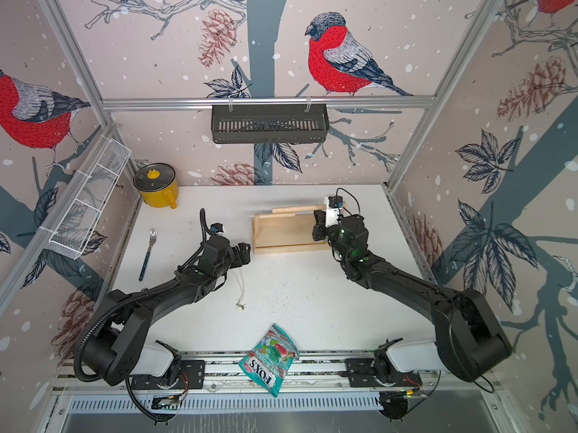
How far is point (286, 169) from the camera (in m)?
1.22
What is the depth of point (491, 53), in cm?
71.8
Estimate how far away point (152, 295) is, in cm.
51.1
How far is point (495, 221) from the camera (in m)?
0.70
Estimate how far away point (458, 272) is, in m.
0.85
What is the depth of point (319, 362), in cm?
78.0
